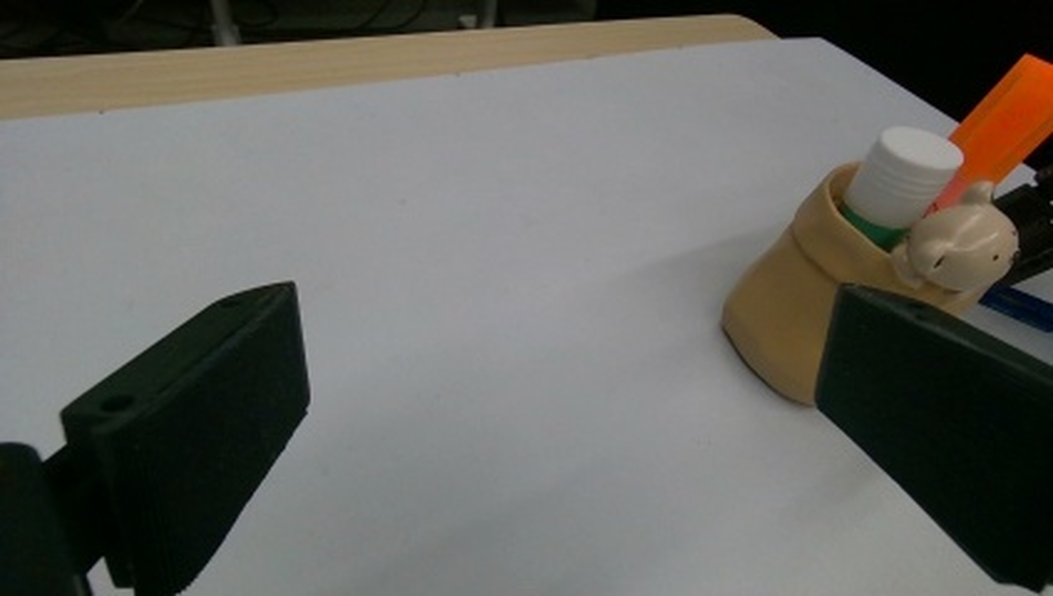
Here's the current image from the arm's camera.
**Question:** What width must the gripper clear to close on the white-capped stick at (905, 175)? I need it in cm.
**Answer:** 2.5 cm

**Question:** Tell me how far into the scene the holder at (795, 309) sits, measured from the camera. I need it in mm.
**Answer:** 209 mm

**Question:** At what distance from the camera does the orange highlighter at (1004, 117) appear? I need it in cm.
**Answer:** 18.9 cm

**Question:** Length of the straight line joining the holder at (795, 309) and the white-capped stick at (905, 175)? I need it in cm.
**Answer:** 6.0 cm

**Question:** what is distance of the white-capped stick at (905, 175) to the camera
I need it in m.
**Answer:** 0.173 m

